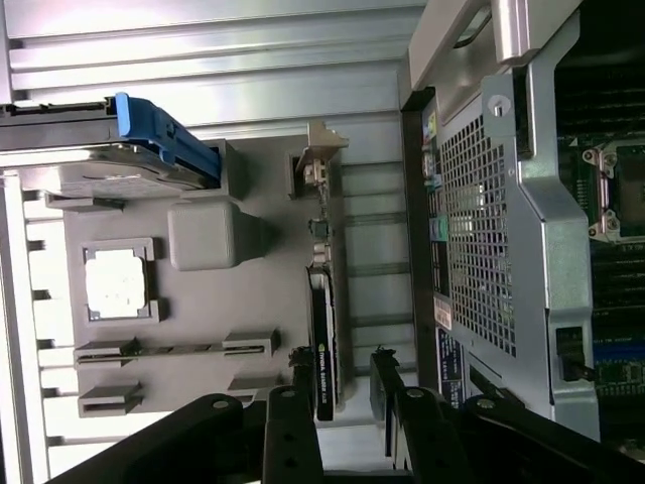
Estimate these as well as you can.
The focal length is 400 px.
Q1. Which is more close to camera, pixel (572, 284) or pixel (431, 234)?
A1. Pixel (572, 284).

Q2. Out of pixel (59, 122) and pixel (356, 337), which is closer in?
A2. Pixel (59, 122).

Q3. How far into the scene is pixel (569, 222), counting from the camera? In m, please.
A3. 0.139m.

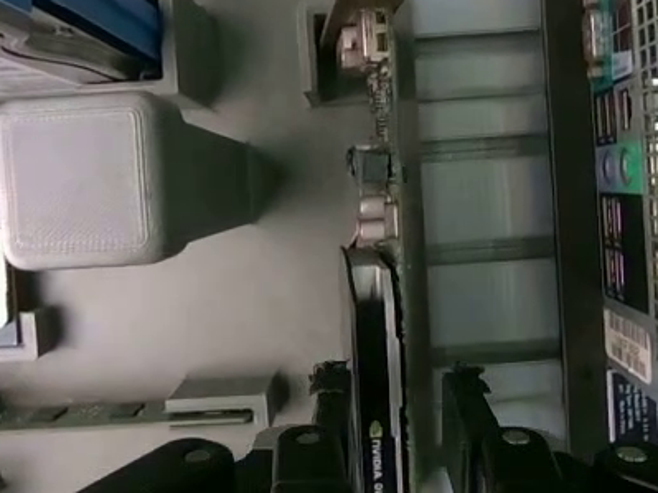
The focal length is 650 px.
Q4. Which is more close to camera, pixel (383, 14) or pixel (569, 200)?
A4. Pixel (383, 14).

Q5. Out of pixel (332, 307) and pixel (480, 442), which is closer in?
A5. Pixel (480, 442).

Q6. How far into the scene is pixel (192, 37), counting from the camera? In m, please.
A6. 0.216m.

